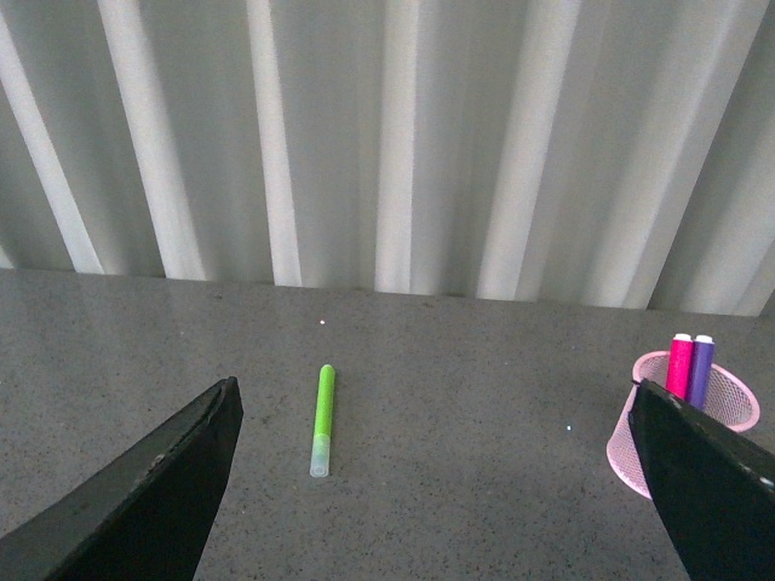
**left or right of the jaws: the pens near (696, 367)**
Right

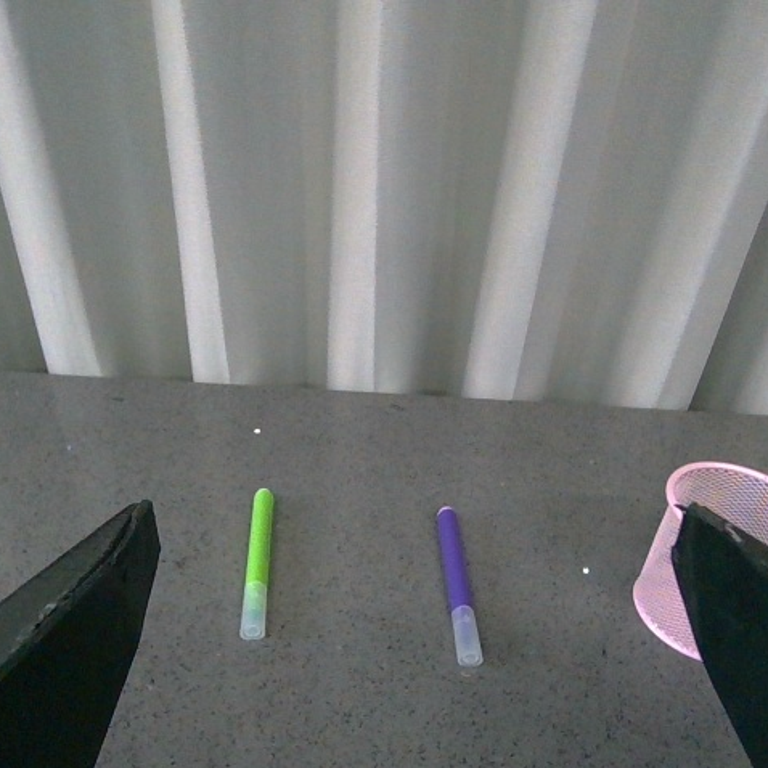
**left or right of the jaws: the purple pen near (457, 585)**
Right

